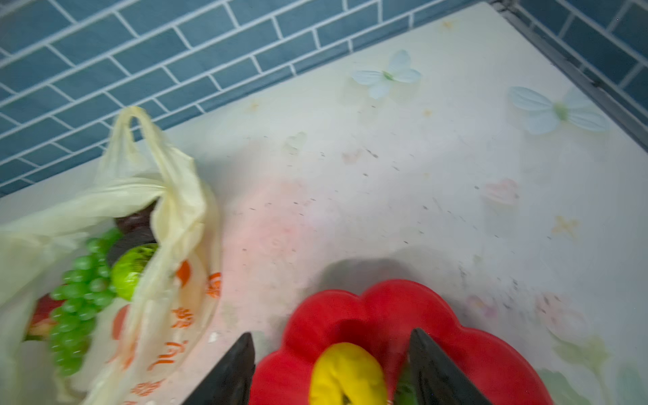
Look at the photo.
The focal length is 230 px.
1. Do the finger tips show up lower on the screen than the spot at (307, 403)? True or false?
False.
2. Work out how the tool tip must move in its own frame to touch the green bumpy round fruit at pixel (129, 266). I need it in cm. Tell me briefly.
It's 23.4cm to the left, 8.7cm down and 15.3cm forward.
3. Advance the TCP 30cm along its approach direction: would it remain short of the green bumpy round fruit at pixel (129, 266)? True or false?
False.
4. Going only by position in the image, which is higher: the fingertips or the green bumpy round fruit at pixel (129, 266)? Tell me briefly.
In the image, the green bumpy round fruit at pixel (129, 266) appears higher than the fingertips.
